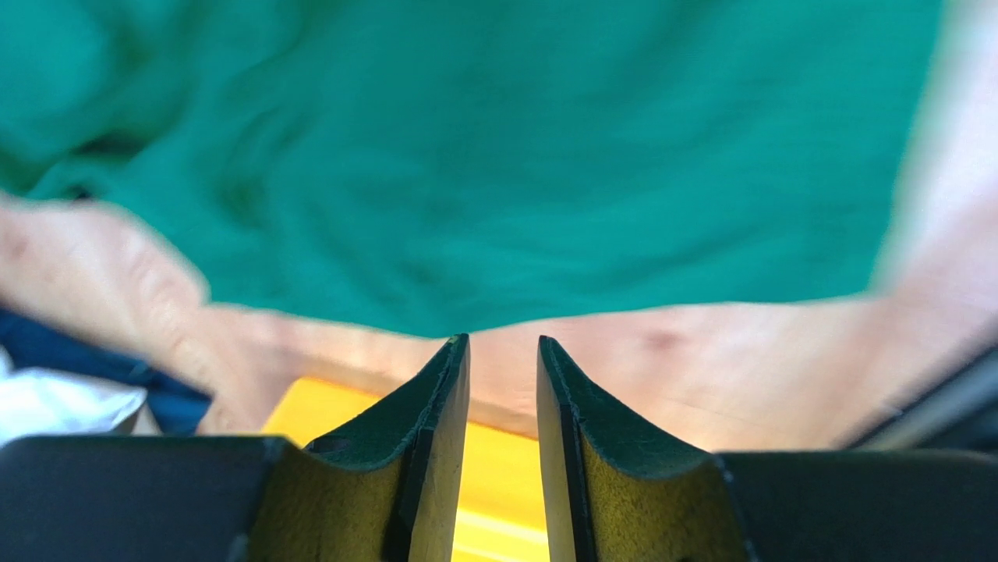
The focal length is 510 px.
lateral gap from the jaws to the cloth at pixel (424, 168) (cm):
left: 3.0
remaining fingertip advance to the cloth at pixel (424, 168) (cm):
7.2
